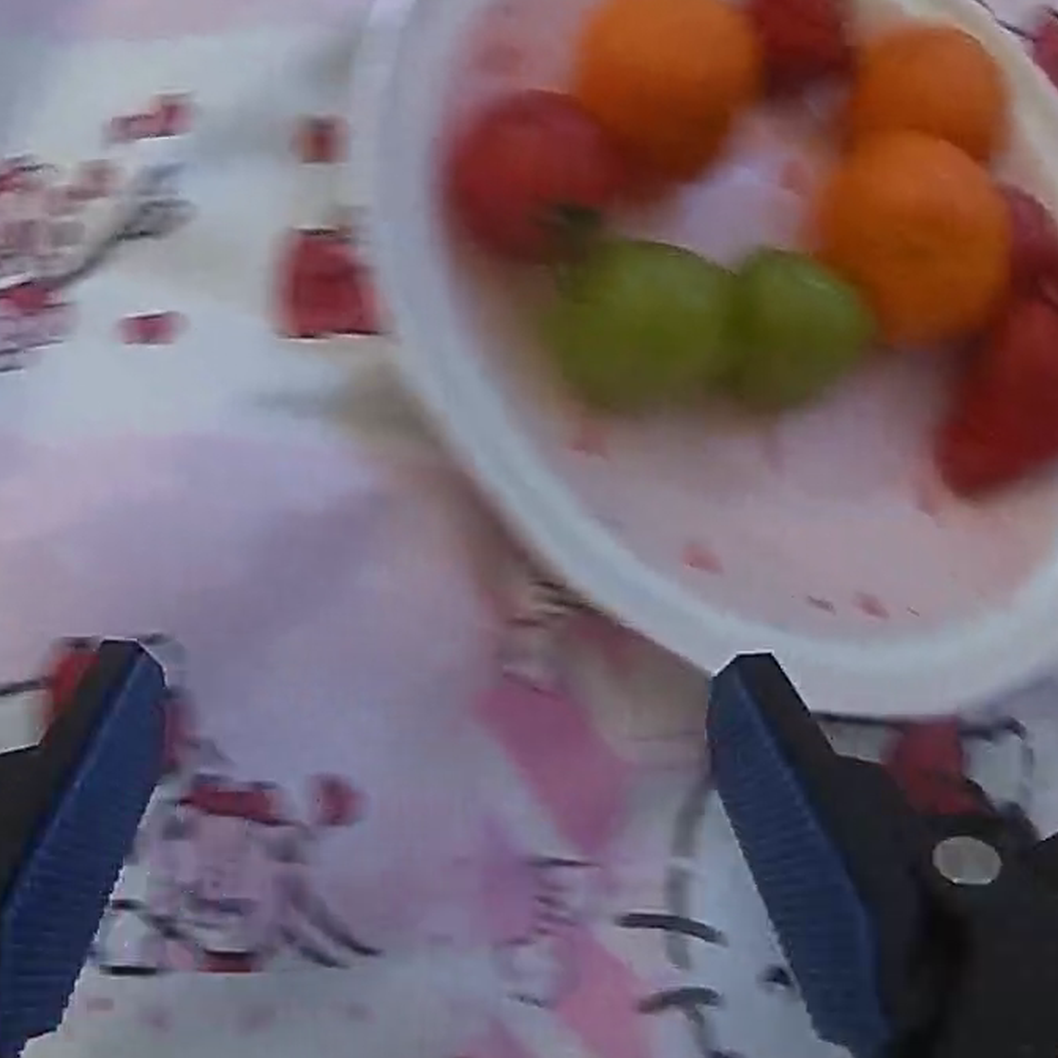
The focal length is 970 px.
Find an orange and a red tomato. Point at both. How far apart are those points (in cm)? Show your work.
Orange: at (904, 224), depth ~ 17.2 cm
Red tomato: at (536, 167), depth ~ 16.4 cm
Gap in the image plane ~ 7.4 cm
Depth gap = 17.2 - 16.4 = 0.8 cm
Straight-line distance = sqrt(gap in the image plane**2 + depth gap**2) = sqrt(7.4**2 + 0.8**2) = 7.4 cm
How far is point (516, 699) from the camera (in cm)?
15.5
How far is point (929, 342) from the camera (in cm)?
18.3
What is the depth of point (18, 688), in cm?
12.7
